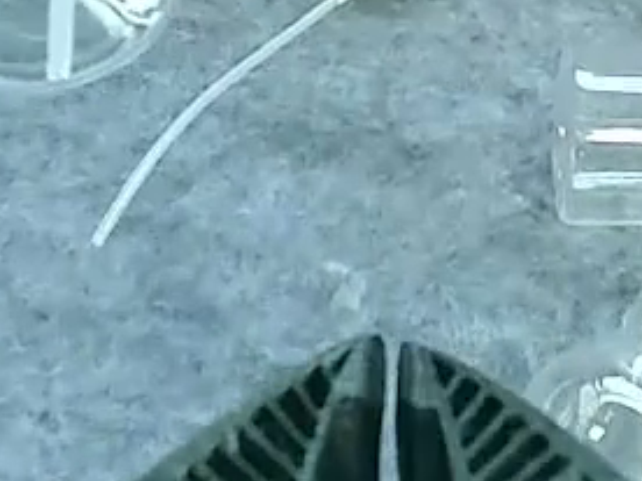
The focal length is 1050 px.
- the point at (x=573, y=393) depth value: 22.5 cm
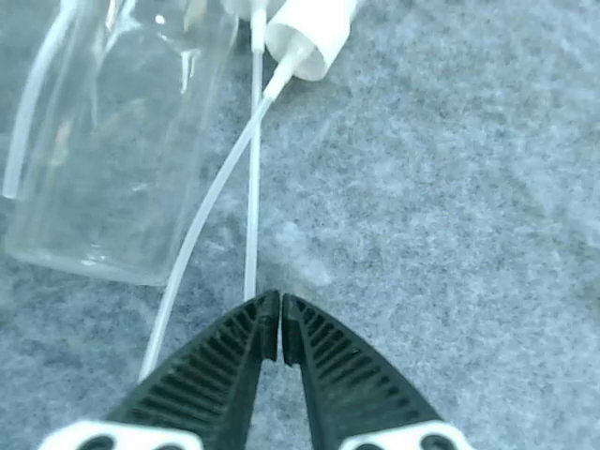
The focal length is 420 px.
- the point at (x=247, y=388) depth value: 9.4 cm
